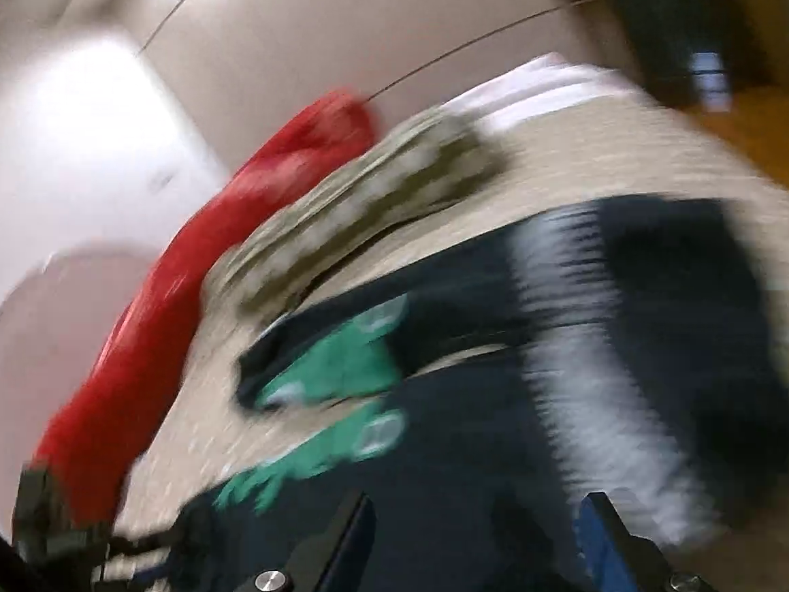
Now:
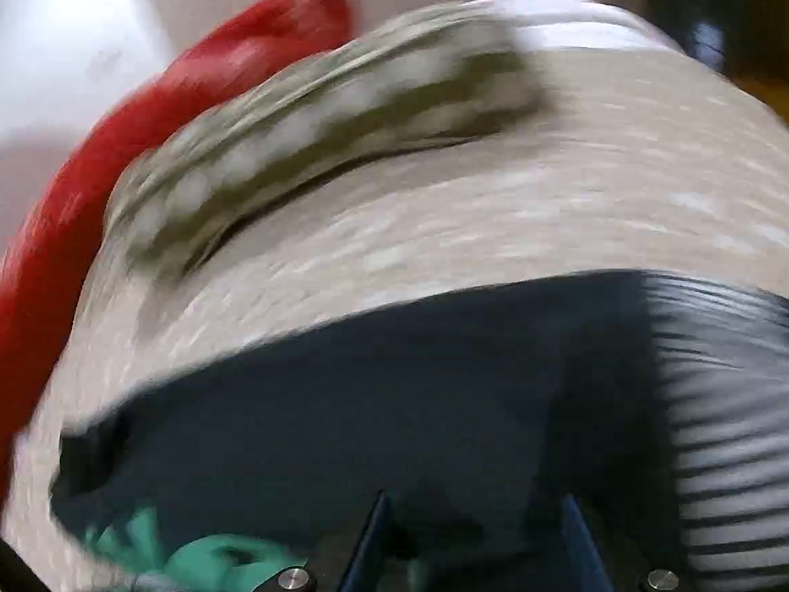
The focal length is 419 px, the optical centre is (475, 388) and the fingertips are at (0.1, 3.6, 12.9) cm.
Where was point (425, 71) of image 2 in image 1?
[416, 162]
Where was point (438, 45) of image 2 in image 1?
[421, 144]
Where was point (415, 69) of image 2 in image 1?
[410, 161]
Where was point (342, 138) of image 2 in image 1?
[374, 215]
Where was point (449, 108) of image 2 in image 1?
[436, 183]
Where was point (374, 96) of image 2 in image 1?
[389, 184]
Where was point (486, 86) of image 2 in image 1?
[457, 163]
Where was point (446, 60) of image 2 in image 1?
[427, 152]
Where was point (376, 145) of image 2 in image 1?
[396, 217]
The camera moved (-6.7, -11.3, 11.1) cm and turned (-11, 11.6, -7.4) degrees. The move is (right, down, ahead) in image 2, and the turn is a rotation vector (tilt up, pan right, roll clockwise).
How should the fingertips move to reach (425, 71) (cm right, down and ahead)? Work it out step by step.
In image 1: (416, 162)
Lens distortion: too large to triangulate
Estimated depth ≈ 21.1 cm
Right of the camera ≈ -3.2 cm
Down from the camera ≈ -20.4 cm
Offset = (right, down, depth) - fingertips = (-3.2, -20.4, 21.1) - (0.1, 3.6, 12.9) = (-3.3, -24.0, 8.2) cm
Between the fingers? no
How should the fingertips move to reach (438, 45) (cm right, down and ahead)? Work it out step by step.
In image 1: (421, 144)
Lens distortion: noticeable, but triangulation still works here
Corrected for the turn = (421, 144) rotated by (11, -11.6, 7.4) degrees = (361, -6)
Parallax in x = 361 - 438 = -77 px
Pixels from centre = 361 - 475 = -114 px
Depth = (focal length · move right - pixels from centre · move ahead) / parallax = (419 · (-6.7) - (-114) · 11.1) / (-77) = (-2807.3 - (-1265.4)) / (-77) = -1541.9 / (-77) = 20.0 cm
Right of the camera ≈ -2.4 cm
Down from the camera ≈ -21.9 cm
Offset = (right, down, depth) - fingertips = (-2.4, -21.9, 20.0) - (0.1, 3.6, 12.9) = (-2.5, -25.5, 7.1) cm
Between the fingers? no
